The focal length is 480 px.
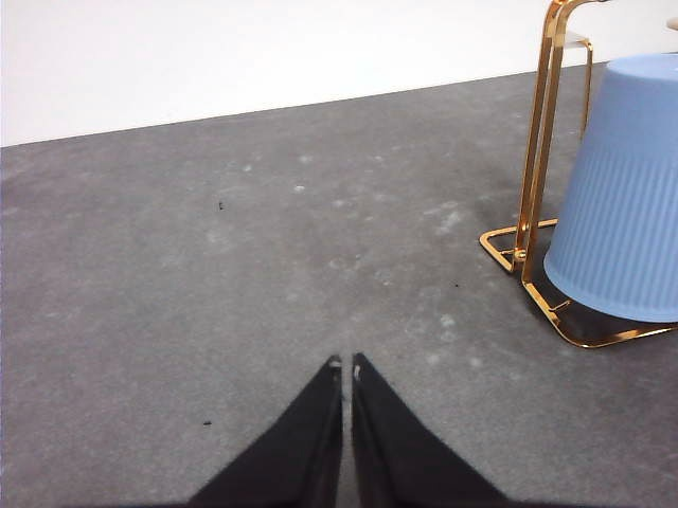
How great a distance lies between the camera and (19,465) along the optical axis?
237 mm

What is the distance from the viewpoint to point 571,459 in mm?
220

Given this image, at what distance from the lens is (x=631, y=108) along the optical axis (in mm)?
202

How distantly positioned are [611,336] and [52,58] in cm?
66.8

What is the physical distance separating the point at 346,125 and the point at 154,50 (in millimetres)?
262

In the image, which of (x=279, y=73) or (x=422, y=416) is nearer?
(x=422, y=416)

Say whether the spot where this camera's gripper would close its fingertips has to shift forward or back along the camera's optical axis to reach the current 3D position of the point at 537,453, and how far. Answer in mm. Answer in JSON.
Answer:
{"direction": "forward", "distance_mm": 101}

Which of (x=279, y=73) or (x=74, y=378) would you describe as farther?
(x=279, y=73)

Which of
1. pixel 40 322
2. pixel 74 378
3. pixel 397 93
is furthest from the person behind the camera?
pixel 397 93

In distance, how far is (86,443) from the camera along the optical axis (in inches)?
9.66

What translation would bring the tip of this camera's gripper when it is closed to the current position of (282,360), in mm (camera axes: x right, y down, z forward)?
(-39, 33, 160)

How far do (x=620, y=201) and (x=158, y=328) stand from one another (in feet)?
0.897

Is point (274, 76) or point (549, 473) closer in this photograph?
point (549, 473)

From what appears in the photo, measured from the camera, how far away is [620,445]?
8.81 inches

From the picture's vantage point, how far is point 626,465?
0.708 feet

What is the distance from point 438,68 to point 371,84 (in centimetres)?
10.2

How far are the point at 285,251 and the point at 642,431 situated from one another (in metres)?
0.257

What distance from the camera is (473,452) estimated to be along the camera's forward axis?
0.226m

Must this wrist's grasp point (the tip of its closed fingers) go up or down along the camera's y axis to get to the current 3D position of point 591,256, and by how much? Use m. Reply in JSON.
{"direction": "up", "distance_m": 0.029}

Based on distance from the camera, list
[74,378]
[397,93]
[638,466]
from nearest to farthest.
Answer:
[638,466]
[74,378]
[397,93]

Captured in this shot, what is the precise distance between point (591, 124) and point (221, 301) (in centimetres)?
24.7

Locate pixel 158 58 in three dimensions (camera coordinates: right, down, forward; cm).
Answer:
(-24.1, -25.1, 61.8)

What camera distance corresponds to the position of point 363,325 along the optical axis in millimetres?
303

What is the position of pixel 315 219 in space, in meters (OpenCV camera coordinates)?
(-0.028, -0.031, 0.419)

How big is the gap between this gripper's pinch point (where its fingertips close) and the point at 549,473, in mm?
145

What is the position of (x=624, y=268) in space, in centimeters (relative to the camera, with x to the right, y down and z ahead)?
(12.8, 0.6, 22.4)

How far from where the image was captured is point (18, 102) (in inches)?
24.01
